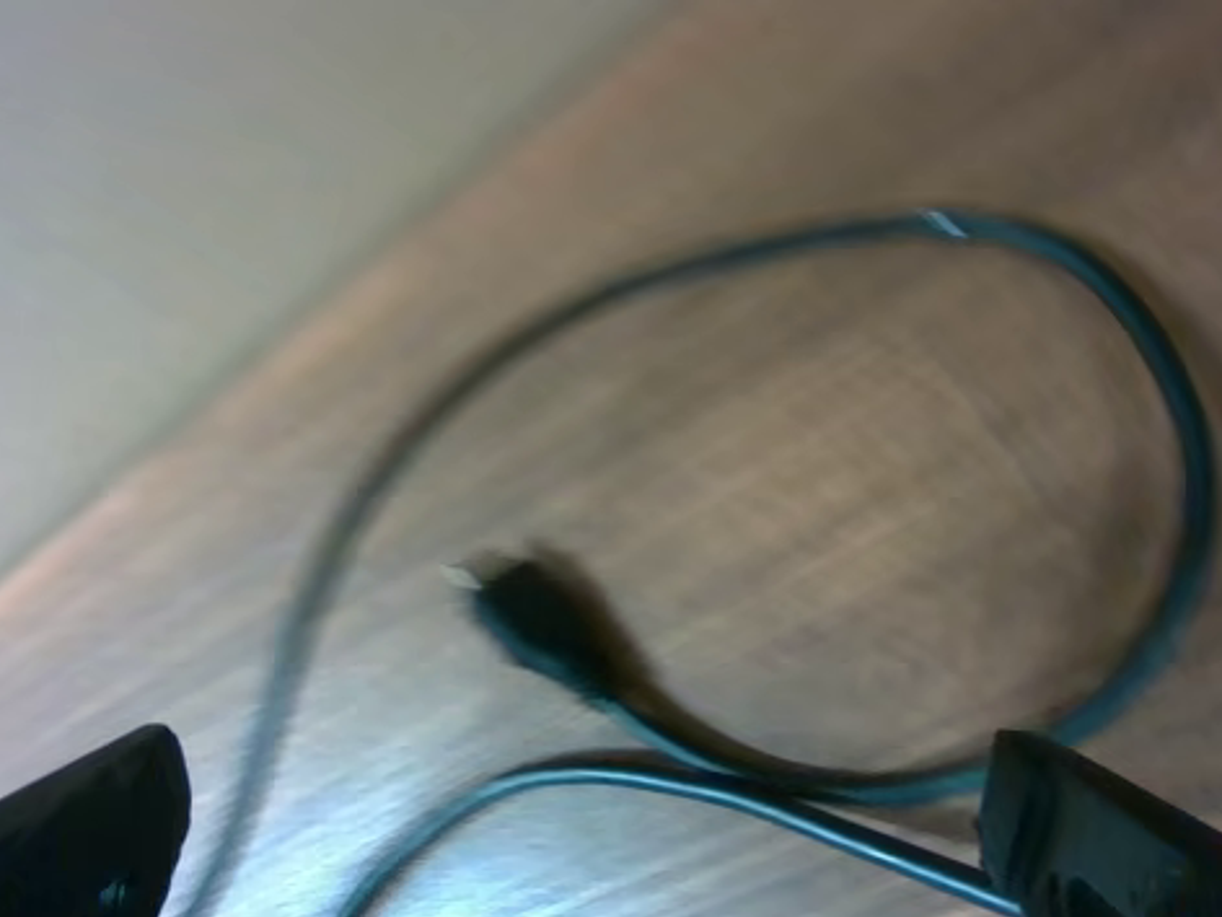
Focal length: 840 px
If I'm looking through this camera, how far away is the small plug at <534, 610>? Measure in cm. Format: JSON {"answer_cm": 21.5}
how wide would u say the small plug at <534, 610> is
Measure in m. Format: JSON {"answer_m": 0.024}
